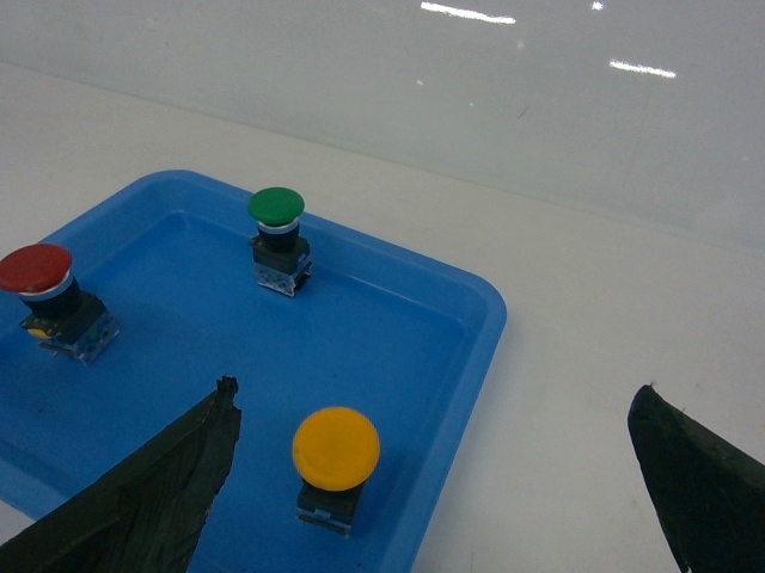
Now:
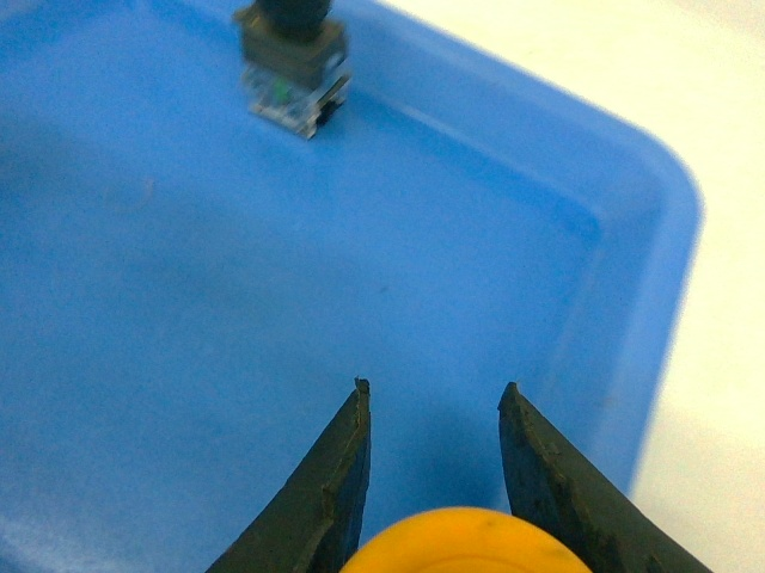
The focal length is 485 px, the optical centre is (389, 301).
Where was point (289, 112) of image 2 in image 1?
[280, 285]
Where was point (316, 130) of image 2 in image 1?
[295, 292]
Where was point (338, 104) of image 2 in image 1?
[309, 275]
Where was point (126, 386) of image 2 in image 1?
hidden
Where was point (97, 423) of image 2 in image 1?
hidden
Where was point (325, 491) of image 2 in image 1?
on the gripper
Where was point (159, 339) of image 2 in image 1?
hidden
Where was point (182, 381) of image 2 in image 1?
hidden
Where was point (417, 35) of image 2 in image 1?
[348, 236]
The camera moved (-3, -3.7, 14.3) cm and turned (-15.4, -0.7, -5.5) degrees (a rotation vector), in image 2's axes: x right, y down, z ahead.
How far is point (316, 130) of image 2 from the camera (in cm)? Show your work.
Match in image 1: (295, 292)
Lens distortion: small
Without the rotation = (295, 292) rotated by (15.4, 0.7, 5.5) degrees = (305, 149)
Shift in y = 149 - 130 = 19 px
Pixels from centre = 149 - 301 = -152 px
Depth = (focal length · move down - pixels from centre · move ahead) / shift = (485 · (-3.7) - (-152) · 14.3) / 19 = (-1794.5 - (-2173.6)) / 19 = 379.1 / 19 = 20.0 cm
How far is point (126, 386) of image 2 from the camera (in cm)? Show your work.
Match in image 1: hidden, so can't triangulate
Depth ≈ 14.6 cm
